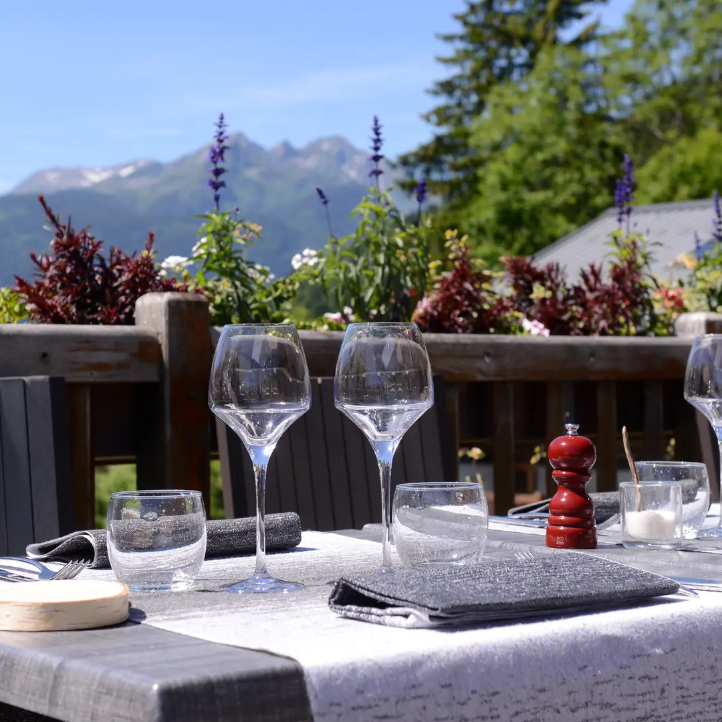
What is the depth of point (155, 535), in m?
1.247
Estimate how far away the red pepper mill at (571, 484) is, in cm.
163.9
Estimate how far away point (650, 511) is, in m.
1.603
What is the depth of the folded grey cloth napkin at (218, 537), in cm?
159.0
